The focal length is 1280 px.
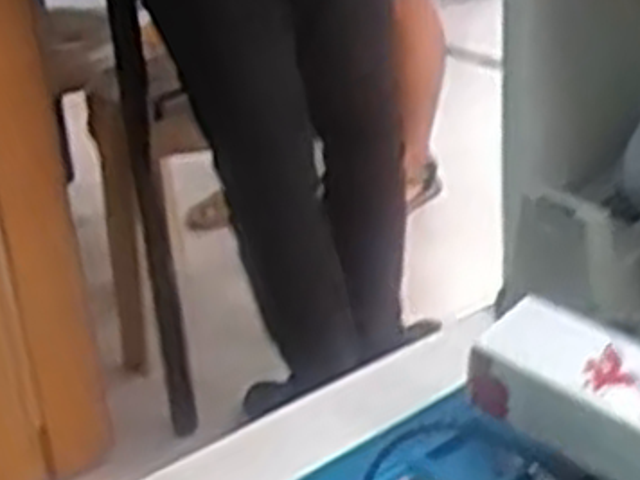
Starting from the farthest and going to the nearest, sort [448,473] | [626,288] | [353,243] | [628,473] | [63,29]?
[63,29] > [353,243] > [626,288] > [448,473] > [628,473]

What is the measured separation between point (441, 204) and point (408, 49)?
0.585 m

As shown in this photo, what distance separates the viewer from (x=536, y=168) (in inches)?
29.73

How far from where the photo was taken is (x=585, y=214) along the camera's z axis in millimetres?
679

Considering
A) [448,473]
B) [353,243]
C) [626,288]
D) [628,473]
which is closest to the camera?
[628,473]

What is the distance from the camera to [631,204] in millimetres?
707

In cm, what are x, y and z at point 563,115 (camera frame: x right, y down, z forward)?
(14.1, -7.2, 73.7)

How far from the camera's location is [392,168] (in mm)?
1717

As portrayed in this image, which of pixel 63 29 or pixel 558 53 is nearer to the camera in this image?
pixel 558 53

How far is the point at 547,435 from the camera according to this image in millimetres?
579

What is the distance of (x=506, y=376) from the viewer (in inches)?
22.89

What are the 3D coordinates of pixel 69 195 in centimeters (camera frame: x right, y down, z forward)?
(-53.8, -9.7, 283.8)

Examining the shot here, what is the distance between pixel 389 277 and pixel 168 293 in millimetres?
384

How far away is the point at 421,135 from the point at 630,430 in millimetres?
1907

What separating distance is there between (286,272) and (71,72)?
0.804m

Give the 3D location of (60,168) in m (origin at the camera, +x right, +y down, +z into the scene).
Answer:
(-0.551, -0.153, 2.808)

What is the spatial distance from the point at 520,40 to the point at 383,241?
1.079 meters

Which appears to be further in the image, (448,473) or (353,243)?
(353,243)

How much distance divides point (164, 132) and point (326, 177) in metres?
0.328

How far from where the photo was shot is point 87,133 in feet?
7.463

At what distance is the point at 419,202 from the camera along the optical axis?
2649mm

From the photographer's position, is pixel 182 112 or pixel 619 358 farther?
pixel 182 112

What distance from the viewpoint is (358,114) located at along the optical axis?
5.308 ft
